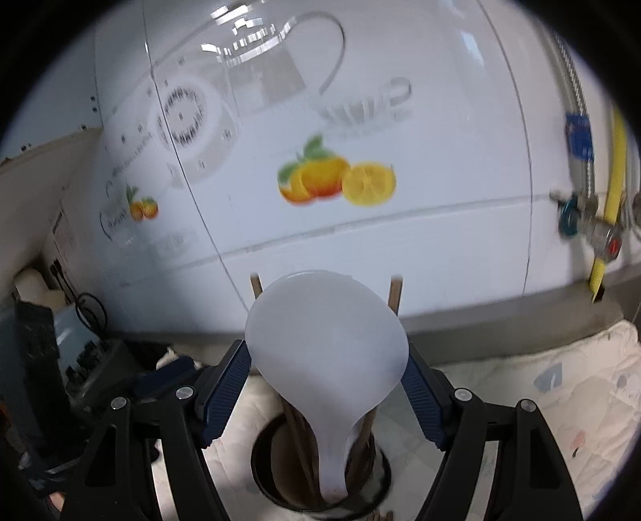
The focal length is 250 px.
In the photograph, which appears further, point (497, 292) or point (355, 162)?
point (497, 292)

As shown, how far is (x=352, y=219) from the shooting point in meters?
0.21

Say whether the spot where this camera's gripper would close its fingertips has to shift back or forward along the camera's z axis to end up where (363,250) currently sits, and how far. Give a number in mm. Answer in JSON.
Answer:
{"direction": "forward", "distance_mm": 96}

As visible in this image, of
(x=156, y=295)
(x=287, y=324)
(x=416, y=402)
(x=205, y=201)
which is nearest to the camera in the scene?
(x=416, y=402)

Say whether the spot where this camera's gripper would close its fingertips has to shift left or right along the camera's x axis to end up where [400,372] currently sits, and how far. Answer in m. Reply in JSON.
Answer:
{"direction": "right", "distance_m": 0.033}

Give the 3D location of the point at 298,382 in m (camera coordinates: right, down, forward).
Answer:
(-0.010, 0.047, 0.102)

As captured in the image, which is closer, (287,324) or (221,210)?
(287,324)

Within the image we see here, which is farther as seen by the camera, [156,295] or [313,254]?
[156,295]

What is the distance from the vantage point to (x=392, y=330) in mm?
101

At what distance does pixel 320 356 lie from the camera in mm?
102

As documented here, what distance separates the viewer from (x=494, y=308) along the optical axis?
211 millimetres

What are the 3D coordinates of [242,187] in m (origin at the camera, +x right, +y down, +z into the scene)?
(-0.075, -0.084, 0.213)

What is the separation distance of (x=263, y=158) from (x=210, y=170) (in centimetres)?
6.0

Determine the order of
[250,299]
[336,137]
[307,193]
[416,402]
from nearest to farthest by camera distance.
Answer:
[416,402] → [336,137] → [307,193] → [250,299]

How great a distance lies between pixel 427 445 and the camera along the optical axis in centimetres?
20.9

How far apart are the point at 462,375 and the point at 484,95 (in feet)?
0.92

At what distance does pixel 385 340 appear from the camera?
0.330 ft

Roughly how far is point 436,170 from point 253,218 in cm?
17.3

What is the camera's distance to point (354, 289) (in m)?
0.10

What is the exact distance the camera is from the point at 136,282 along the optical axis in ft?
1.08

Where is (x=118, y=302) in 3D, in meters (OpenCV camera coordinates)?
(-0.426, 0.055, 0.383)

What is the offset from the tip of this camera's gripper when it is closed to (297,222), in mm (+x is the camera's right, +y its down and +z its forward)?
(-23, -87, 93)

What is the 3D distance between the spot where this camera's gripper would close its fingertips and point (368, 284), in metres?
0.13

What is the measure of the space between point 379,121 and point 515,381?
0.30m

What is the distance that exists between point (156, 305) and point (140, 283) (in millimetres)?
48

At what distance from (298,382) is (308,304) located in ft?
0.12

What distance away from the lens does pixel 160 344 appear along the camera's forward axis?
0.36m
